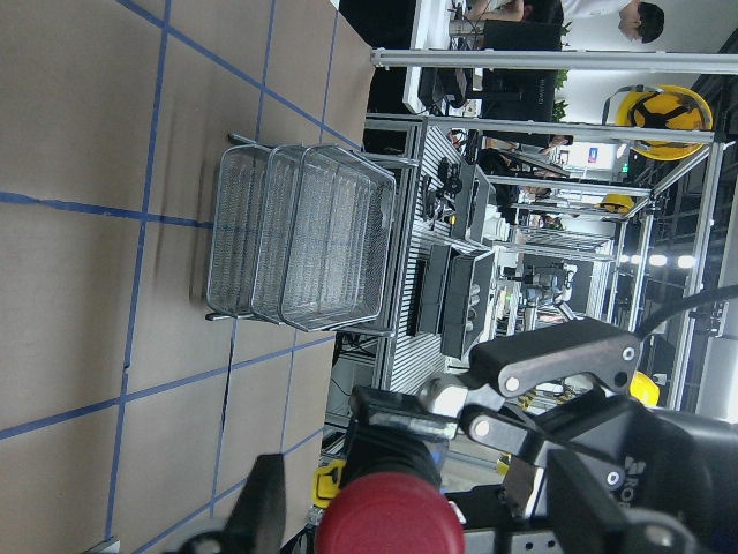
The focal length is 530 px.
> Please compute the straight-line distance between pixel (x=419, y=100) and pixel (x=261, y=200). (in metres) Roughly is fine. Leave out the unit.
1.37
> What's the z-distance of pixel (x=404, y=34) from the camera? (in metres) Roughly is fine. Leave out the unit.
1.91
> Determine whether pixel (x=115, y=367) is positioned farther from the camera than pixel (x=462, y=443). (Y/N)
Y
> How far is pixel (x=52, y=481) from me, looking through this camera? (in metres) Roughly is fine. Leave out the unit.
0.61
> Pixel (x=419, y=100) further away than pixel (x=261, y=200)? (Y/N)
Y
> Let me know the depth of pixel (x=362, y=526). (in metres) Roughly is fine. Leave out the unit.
0.16
